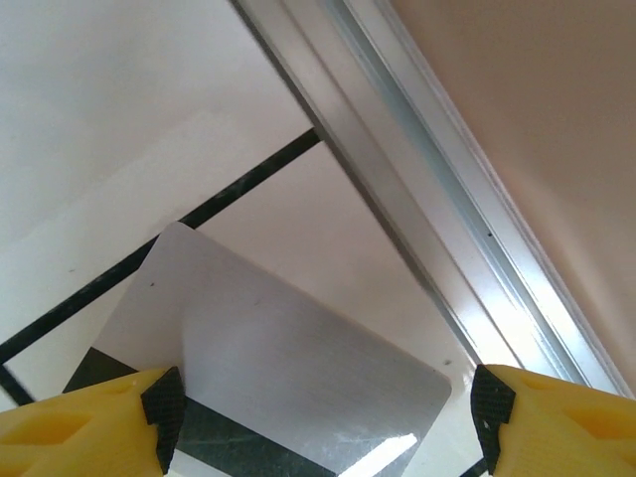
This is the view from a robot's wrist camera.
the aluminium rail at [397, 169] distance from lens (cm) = 10.3
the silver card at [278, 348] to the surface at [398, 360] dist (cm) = 3.2
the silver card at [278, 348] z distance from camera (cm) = 9.8
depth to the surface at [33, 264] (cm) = 8.9
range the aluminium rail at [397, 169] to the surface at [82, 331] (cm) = 8.7
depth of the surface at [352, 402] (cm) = 10.1
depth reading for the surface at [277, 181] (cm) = 9.6
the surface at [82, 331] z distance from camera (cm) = 9.2
